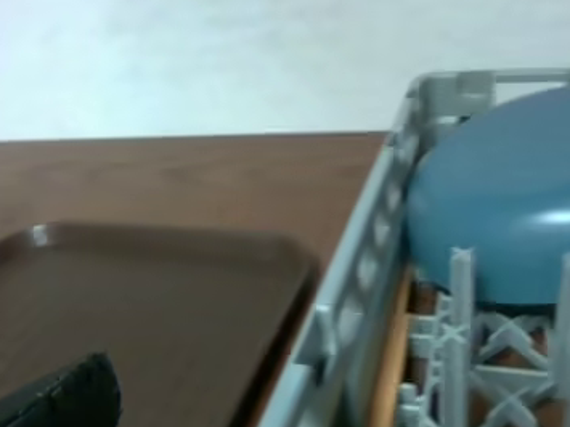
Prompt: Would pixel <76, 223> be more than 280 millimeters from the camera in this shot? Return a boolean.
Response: True

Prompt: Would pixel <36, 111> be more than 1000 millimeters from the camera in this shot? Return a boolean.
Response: False

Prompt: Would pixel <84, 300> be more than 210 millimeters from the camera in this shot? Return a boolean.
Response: True

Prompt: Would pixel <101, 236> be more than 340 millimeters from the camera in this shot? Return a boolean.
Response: True

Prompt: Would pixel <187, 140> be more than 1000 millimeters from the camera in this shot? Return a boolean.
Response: False

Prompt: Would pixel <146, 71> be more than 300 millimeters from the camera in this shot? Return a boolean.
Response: True

